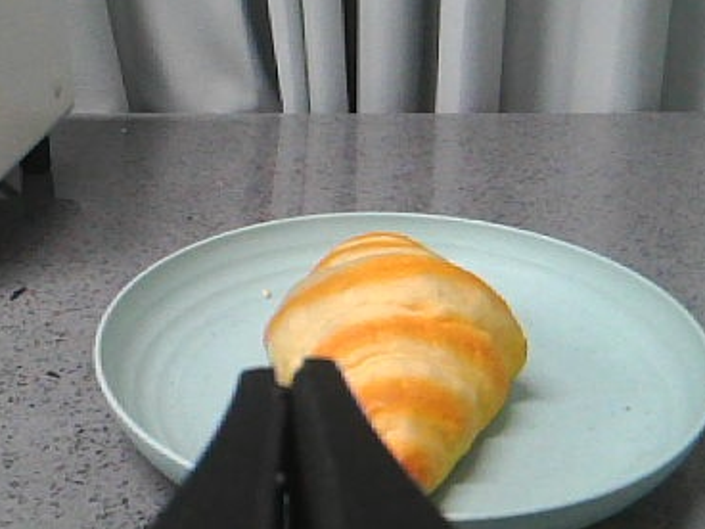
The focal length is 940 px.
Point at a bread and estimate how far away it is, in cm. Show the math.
Position in the image: (399, 347)
Endpoints: (309, 276), (495, 417)
Size in the image = √((495 − 309)² + (417 − 276)²) = 233 px
True size ≈ 7.3 cm
Distance from the camera = focal length × true size ÷ size in the image = 940 × 7.3 ÷ 233 = 29.5 cm
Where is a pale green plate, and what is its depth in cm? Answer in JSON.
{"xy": [614, 409], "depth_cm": 30.4}
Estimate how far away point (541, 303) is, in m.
0.366
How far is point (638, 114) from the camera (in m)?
0.660
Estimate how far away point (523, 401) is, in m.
0.311
